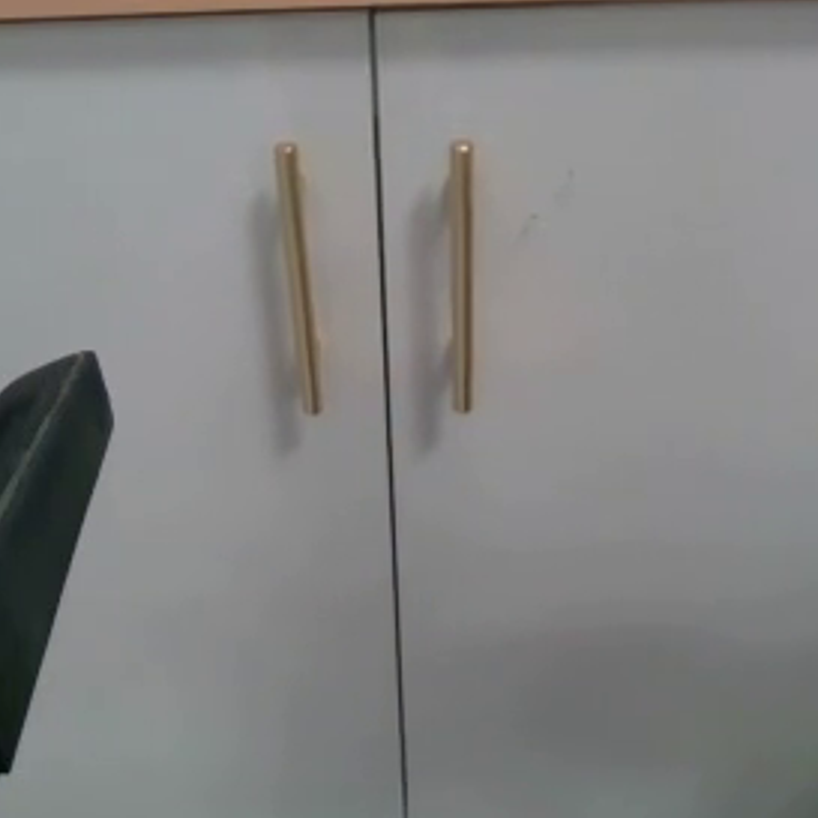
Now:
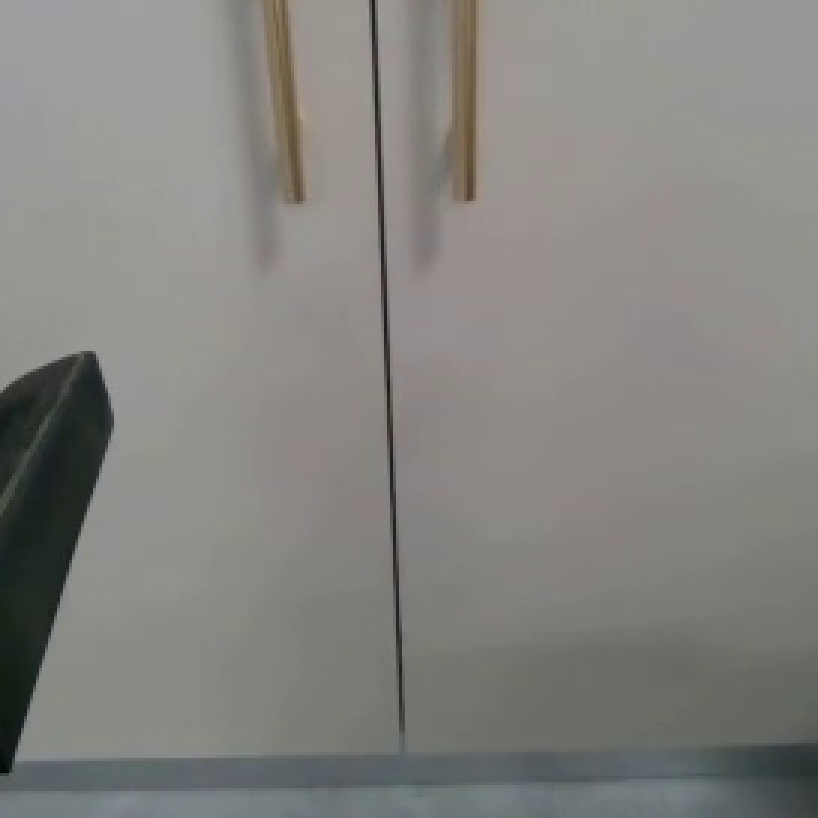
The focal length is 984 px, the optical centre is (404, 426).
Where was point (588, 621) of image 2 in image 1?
[575, 736]
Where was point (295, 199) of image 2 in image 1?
[312, 409]
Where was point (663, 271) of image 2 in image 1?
[639, 454]
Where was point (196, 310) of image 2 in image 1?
[222, 486]
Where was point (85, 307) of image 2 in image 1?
[124, 484]
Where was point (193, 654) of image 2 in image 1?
[215, 764]
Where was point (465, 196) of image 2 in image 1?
[463, 408]
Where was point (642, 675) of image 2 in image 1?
[625, 780]
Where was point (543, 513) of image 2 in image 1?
[534, 648]
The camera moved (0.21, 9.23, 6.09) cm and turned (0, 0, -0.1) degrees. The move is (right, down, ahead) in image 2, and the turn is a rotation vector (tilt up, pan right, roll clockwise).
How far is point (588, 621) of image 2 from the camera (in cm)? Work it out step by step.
Same point in image 1: (575, 736)
Lens distortion: small
With the camera's turn undone = (575, 736) rotated by (0, 0, 0.1) degrees = (574, 736)
Shift in y = 736 - 621 = 115 px
Pixels from centre = 736 - 426 = 310 px
Depth = (focal length * move down - pixels from centre * move ahead) / shift = (984 * 9.23 - 310 * 6.09) / 115 = (9082.32 - 1887.9) / 115 = 7194.42 / 115 = 62.6 cm
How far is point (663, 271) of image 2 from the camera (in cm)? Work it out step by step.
Same point in image 1: (639, 454)
Lens distortion: small
With the camera's turn undone = (639, 454) rotated by (0, 0, 0.1) degrees = (639, 454)
Shift in y = 454 - 271 = 183 px
Pixels from centre = 454 - 426 = 28 px
Depth = (focal length * move down - pixels from centre * move ahead) / shift = (984 * 9.23 - 28 * 6.09) / 183 = (9082.32 - 170.52) / 183 = 8911.8 / 183 = 48.7 cm
